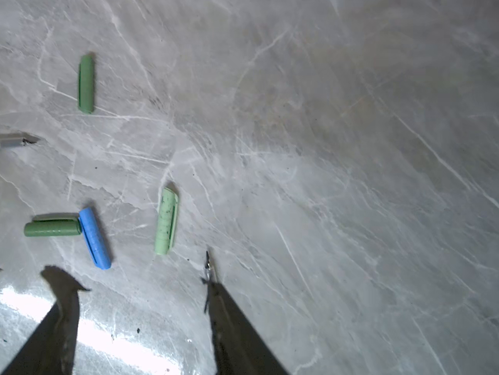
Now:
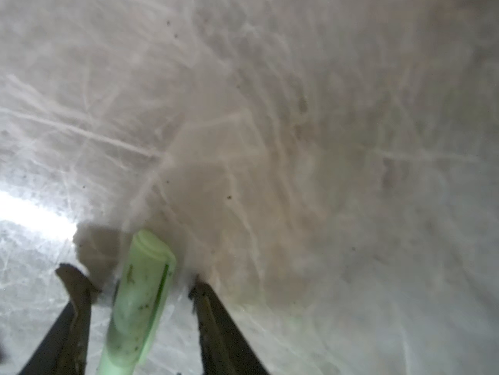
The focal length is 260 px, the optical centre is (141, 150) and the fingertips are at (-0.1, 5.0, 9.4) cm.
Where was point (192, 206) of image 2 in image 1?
[181, 179]
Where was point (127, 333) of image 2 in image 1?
[163, 223]
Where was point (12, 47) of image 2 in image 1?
[123, 136]
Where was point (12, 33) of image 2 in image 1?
[124, 132]
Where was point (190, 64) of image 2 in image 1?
[174, 134]
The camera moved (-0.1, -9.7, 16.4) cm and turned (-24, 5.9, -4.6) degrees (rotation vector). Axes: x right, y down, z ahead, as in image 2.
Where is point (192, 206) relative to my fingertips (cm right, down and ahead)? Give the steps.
Match in image 1: (181, 179)
Lens distortion: small
With the camera's turn undone = (181, 179) rotated by (24, -5.9, 4.6) degrees = (157, 70)
Parallax in y = 70 - 206 = -136 px
Pixels from centre = 70 - 150 = -80 px
Depth = (focal length * move down - pixels from centre * move ahead) / parallax = (260 * (-9.7) - (-80) * 16.4) / (-136) = (-2522 - (-1312)) / (-136) = -1210 / (-136) = 8.9 cm
Right of the camera = (x - centre x) * depth / focal length = (192 - 141) * 8.9 / 260 = 1.7 cm
Down from the camera = (y - centre y) * depth / focal length = (206 - 150) * 8.9 / 260 = 1.9 cm
Offset = (right, down, depth) - fingertips = (1.7, 1.9, 8.9) - (-0.1, 5.0, 9.4) = (1.8, -3.1, -0.5) cm
Between the fingers? no
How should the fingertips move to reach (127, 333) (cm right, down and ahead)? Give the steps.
Match in image 1: (163, 223)
Lens distortion: small
With the camera's turn undone = (163, 223) rotated by (24, -5.9, 4.6) degrees = (134, 112)
Parallax in y = 112 - 333 = -221 px
Pixels from centre = 112 - 150 = -38 px
Depth = (focal length * move down - pixels from centre * move ahead) / parallax = (260 * (-9.7) - (-38) * 16.4) / (-221) = (-2522 - (-623.2)) / (-221) = -1898.8 / (-221) = 8.6 cm
Right of the camera: about -0.5 cm
Down from the camera: about 5.6 cm
Offset = (right, down, depth) - fingertips = (-0.5, 5.6, 8.6) - (-0.1, 5.0, 9.4) = (-0.4, 0.6, -0.8) cm
Between the fingers? yes
